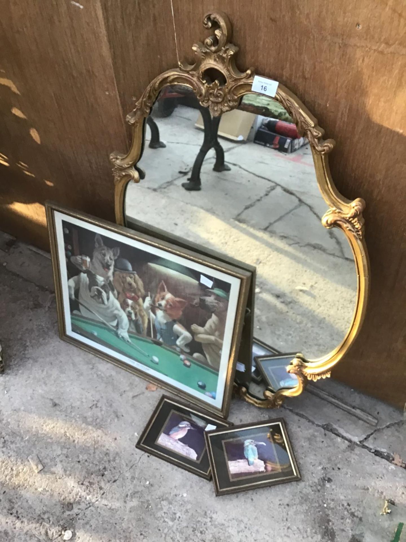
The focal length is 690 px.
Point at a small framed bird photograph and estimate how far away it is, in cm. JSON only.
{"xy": [251, 457], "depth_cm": 149.8}
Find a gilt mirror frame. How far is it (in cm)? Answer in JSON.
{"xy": [305, 126], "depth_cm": 122.8}
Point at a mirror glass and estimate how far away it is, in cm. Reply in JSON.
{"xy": [251, 211], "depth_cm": 139.8}
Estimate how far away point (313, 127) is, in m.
1.224
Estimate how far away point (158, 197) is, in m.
1.485
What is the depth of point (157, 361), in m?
1.624
